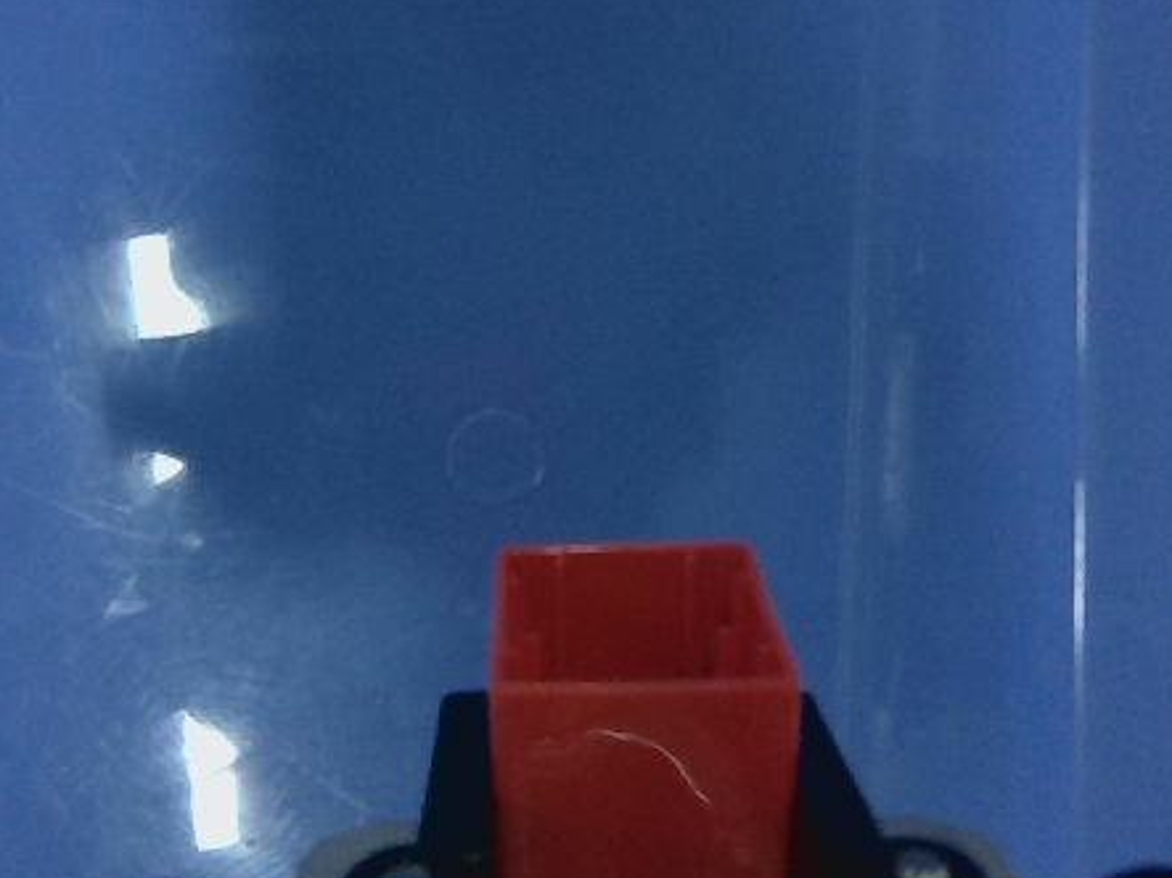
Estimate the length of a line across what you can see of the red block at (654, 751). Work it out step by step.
Real span ≈ 2.9 cm
Endpoints: (493, 751), (797, 751)
Span in the image = 797 - 493 = 304 px
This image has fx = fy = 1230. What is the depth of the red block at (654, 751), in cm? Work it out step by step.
Depth = focal length × real span / span in the image = 1230 × 2.9 / 304 = 11.7 cm
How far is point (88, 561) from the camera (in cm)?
19.4
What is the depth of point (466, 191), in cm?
19.4
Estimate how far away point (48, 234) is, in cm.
18.4
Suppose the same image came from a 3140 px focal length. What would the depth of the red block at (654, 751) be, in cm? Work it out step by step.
Depth = focal length × real span / span in the image = 3140 × 2.9 / 304 = 30.0 cm
